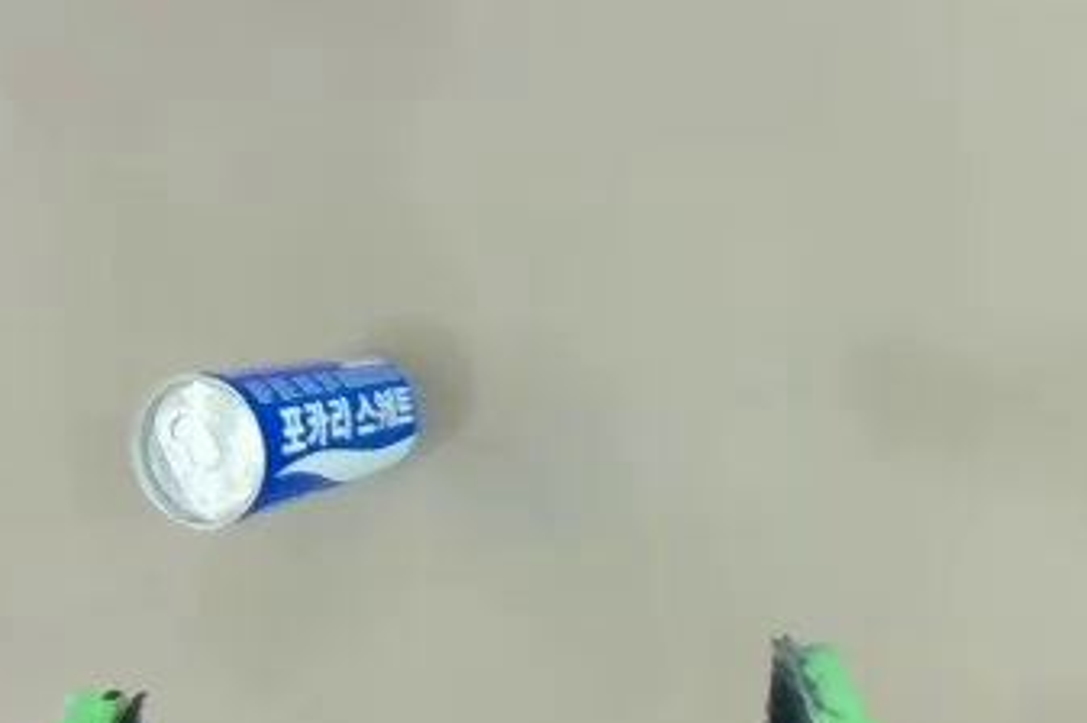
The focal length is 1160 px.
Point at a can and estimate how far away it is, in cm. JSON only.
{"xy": [237, 440], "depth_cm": 37.4}
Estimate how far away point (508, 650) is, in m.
0.490
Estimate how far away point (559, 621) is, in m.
0.481
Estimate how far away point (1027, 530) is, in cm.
41.5
